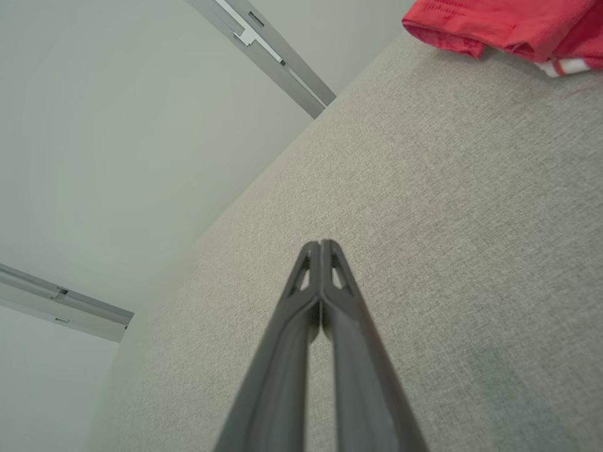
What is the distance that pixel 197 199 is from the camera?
0.86 m

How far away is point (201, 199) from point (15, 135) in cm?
44.1

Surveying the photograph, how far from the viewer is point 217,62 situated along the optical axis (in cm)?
65.3

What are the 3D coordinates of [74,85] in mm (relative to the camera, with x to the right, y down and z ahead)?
(-486, -301, 654)

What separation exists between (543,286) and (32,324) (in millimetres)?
1195

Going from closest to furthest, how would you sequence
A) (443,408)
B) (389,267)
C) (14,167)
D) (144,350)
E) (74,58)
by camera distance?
(443,408)
(389,267)
(144,350)
(74,58)
(14,167)

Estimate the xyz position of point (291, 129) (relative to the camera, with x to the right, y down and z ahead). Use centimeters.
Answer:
(-2.6, -23.7, 75.6)

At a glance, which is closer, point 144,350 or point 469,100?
point 469,100

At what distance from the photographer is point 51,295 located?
1002 millimetres

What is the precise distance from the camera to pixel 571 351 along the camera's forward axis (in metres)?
0.12

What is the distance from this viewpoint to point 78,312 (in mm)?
1013

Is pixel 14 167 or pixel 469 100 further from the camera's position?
pixel 14 167

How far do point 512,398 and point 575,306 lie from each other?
0.05m

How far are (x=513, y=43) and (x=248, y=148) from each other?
669mm

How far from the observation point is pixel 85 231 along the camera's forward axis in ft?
2.95

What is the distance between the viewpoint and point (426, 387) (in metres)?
0.15

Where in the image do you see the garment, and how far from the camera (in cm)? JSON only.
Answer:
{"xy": [510, 26], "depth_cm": 17.9}

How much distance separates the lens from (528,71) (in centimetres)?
18.6
